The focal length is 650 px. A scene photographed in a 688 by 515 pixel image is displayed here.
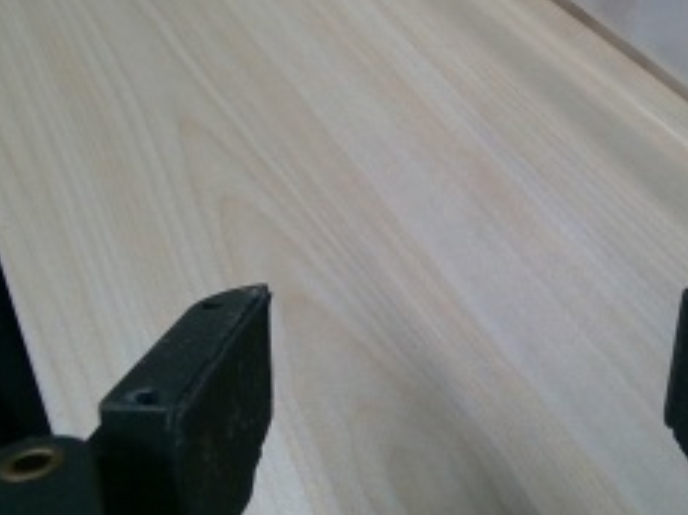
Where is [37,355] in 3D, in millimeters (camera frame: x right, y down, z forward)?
(-84, 27, 186)

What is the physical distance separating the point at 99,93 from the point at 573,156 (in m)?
0.167

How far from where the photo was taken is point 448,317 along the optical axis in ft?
0.531

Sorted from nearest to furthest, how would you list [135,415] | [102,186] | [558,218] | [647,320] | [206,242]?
[135,415], [647,320], [558,218], [206,242], [102,186]

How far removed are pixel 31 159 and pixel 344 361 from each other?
0.139m

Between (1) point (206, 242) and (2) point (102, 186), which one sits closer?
(1) point (206, 242)

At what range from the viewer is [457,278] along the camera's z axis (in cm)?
16.7

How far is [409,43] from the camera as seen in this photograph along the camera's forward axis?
21.9 centimetres

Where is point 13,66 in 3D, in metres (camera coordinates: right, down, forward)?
(-0.125, -0.073, 0.262)

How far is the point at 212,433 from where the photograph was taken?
7.6cm

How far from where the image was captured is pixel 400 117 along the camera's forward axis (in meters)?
0.202

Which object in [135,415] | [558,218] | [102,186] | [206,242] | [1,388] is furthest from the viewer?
[1,388]

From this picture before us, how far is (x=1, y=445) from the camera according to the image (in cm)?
25.9

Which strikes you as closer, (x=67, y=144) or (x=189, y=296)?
(x=189, y=296)

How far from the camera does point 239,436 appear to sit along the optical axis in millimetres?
85

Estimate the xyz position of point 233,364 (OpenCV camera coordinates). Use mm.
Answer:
(-14, 14, 83)

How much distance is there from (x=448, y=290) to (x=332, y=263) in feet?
0.110

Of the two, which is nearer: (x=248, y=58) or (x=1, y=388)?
(x=248, y=58)

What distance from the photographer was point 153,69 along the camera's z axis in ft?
0.797

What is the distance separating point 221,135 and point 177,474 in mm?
162

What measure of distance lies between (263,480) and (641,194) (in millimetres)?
121

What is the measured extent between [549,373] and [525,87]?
9.4cm

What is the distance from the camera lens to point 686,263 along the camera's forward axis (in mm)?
154
